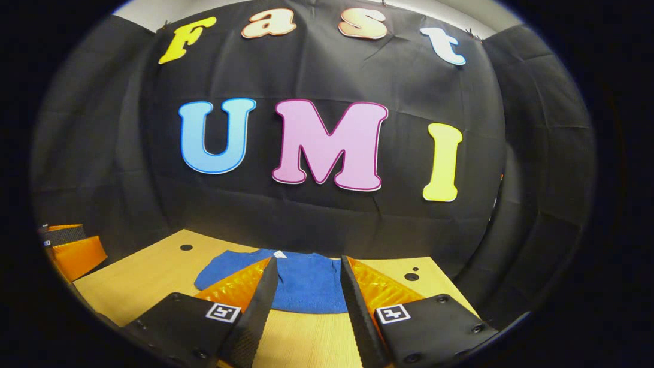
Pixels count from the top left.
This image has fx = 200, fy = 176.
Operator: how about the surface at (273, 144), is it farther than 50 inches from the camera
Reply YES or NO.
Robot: NO
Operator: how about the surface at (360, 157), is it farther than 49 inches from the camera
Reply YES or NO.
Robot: NO
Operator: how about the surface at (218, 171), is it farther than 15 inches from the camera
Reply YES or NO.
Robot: YES
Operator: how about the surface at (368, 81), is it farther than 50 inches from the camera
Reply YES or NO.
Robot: NO
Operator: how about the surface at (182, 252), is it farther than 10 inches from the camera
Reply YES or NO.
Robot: YES
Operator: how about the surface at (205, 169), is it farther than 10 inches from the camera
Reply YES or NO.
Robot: YES
